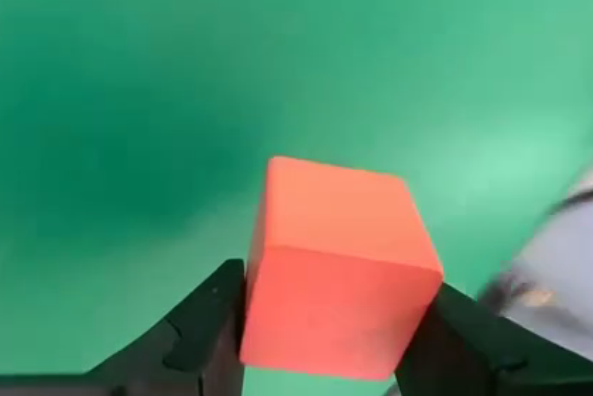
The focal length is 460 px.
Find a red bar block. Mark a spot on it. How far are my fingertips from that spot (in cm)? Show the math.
Where the fingertips would meet: at (308, 282), depth ≈ 11.0 cm
Red bar block: at (345, 266), depth ≈ 6.9 cm
Forward = object depth − fingertip depth = 6.9 − 11.0 = -4.1 cm
Right of the fingertips ≈ 0.2 cm
Down from the fingertips ≈ -0.9 cm
Straight-line distance = √(forward² + right² + down²) = √((-4.1)² + 0.2² + (-0.9)²) = 4.2 cm
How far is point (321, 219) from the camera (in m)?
0.074
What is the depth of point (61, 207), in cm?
9.8
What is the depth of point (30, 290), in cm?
10.1
